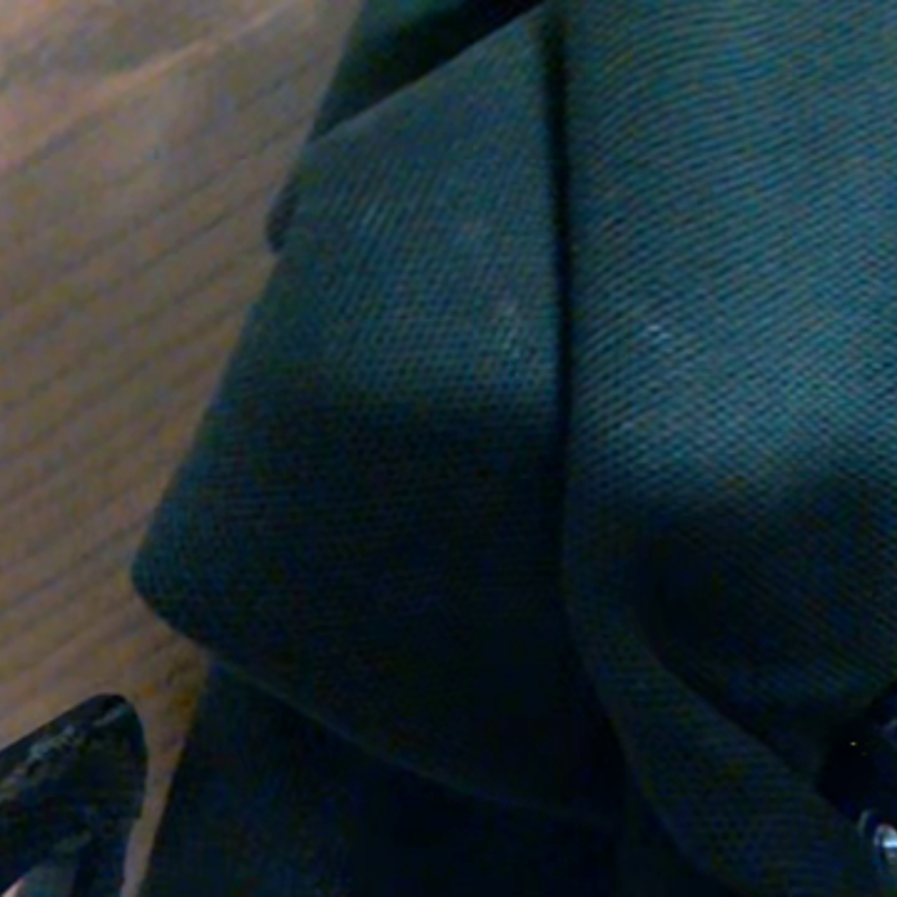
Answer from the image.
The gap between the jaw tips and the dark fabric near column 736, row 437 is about forty-seven millimetres.
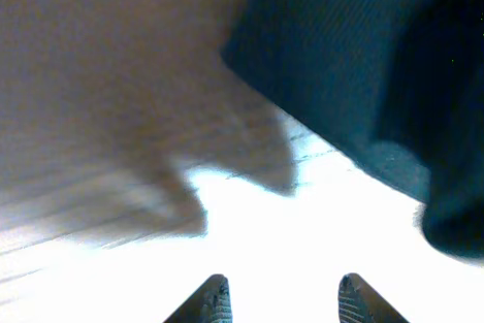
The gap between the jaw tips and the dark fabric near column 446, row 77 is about eighty-two millimetres.
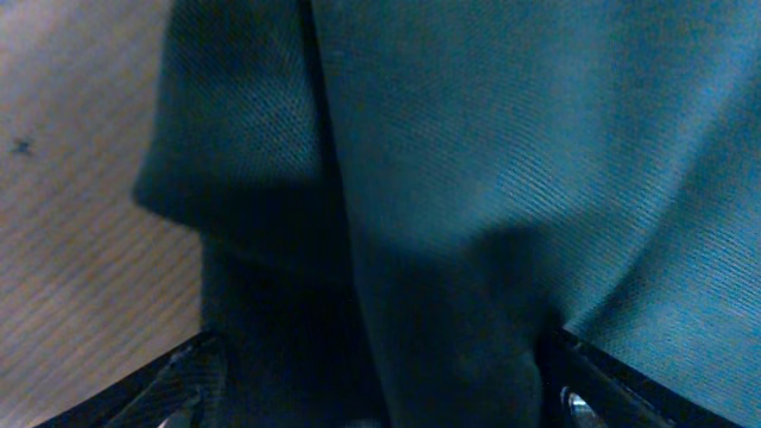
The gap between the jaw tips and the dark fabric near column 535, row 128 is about sixty-seven millimetres.
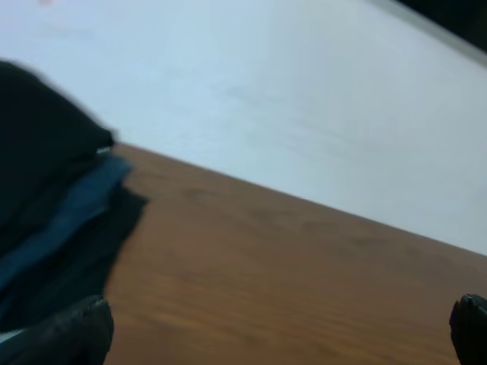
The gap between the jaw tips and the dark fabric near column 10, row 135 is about two hundred seventy-two millimetres.
